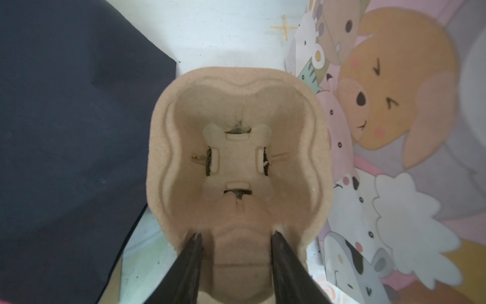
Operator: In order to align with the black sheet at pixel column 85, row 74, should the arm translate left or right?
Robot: left
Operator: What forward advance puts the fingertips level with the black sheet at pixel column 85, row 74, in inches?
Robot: 2.6
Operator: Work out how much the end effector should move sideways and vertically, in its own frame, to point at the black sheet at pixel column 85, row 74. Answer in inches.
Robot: left 4.0; up 3.0
